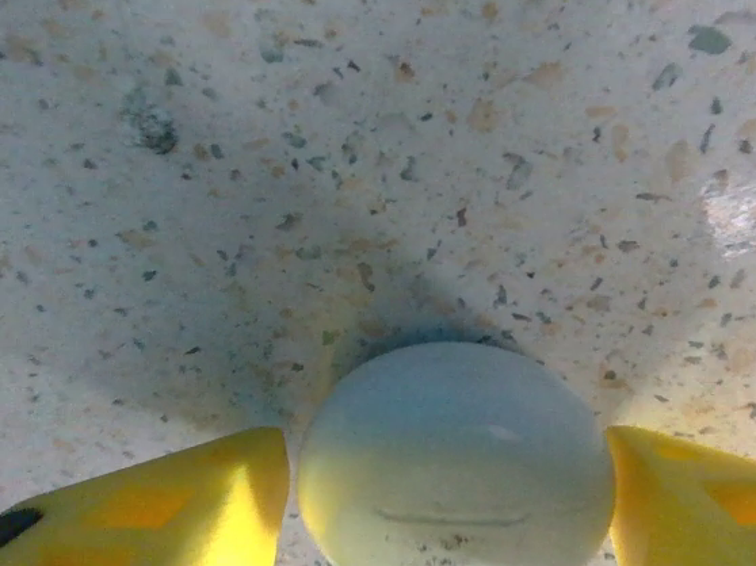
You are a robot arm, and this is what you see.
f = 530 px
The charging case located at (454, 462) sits 2 centimetres from the gripper's fingertips.
